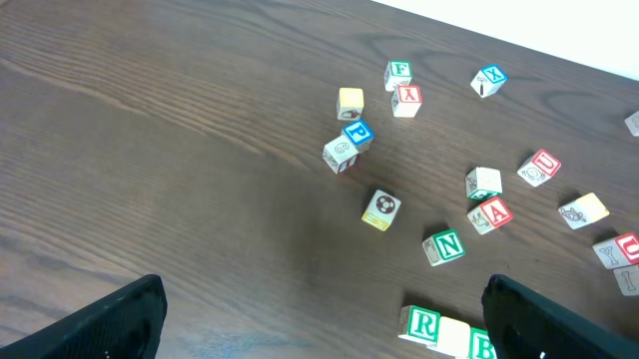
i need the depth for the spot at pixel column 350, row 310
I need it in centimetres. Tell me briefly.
Somewhere near 33.5 cm.
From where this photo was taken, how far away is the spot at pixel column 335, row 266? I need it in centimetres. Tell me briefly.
About 35.3 cm.
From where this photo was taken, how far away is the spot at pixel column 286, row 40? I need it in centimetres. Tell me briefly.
Close to 49.4 cm.
